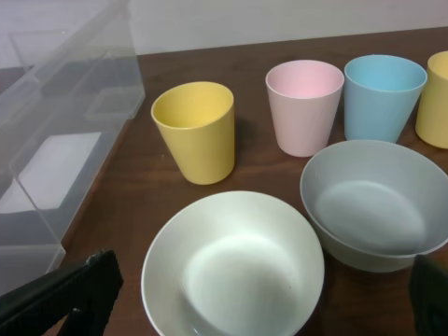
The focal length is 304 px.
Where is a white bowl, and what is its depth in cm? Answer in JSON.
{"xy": [234, 266], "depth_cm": 24.2}
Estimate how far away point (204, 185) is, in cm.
31.6
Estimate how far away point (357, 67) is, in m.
0.320
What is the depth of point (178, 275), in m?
0.226
